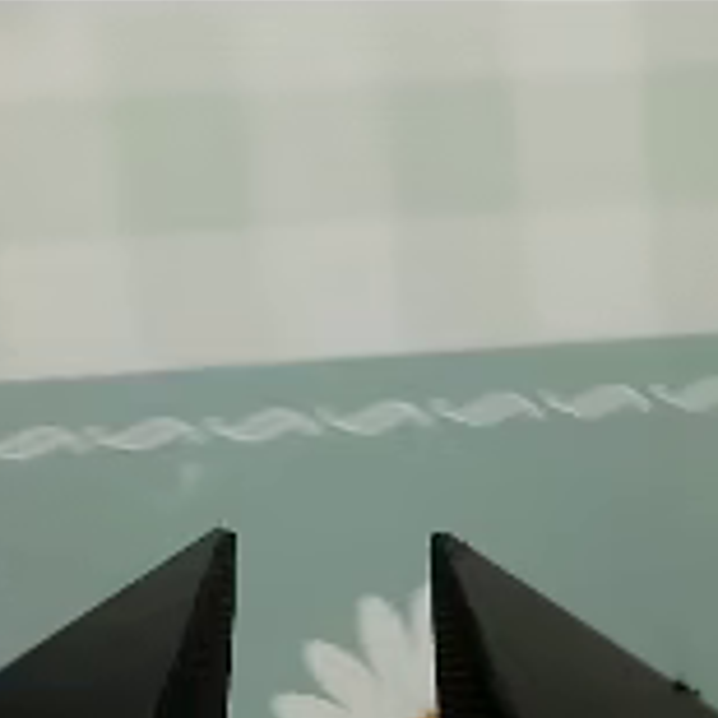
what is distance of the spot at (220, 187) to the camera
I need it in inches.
13.1
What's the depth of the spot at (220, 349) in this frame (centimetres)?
33.8
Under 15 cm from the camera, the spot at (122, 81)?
no
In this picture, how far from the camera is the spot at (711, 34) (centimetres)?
34.4
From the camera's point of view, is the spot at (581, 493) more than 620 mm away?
no
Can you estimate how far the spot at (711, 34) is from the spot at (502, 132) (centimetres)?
7.1
